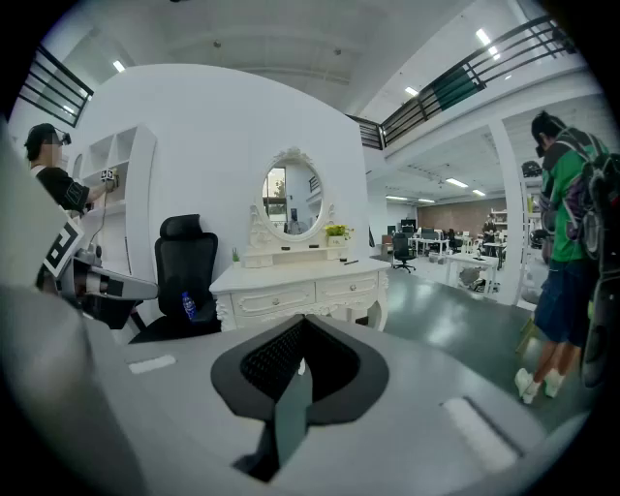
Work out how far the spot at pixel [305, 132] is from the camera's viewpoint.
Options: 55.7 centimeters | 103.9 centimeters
103.9 centimeters
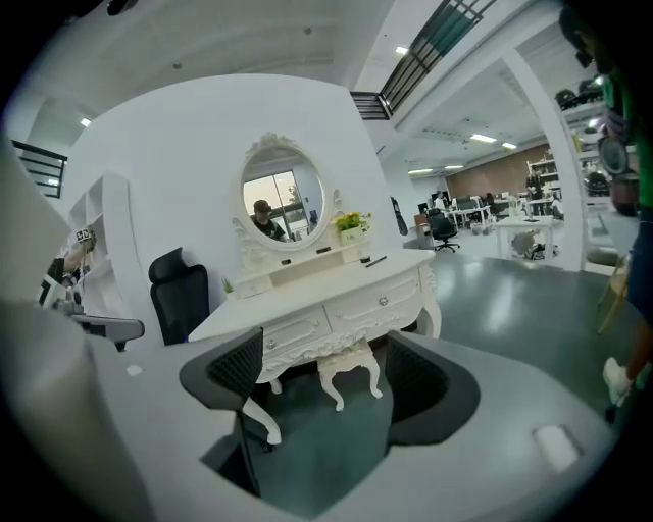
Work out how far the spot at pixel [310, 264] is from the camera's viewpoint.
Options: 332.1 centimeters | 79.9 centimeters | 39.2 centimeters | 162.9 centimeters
79.9 centimeters
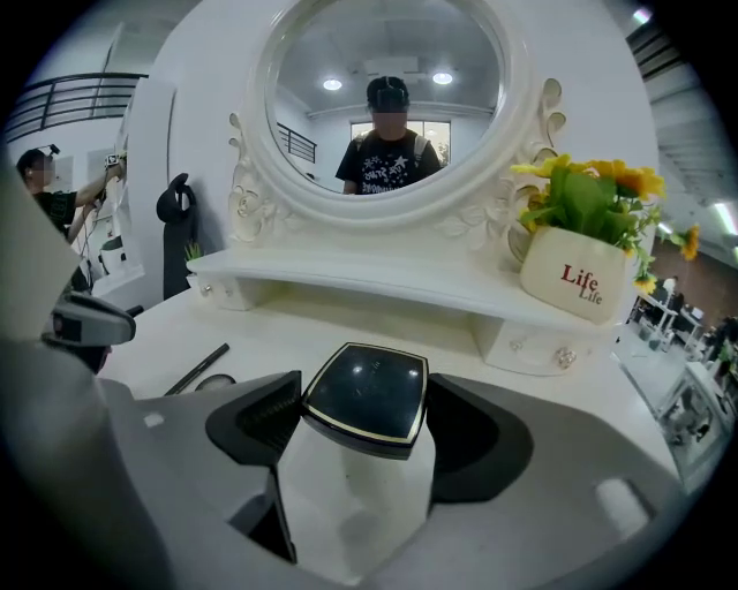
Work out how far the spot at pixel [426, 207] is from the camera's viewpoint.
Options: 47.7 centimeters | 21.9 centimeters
21.9 centimeters
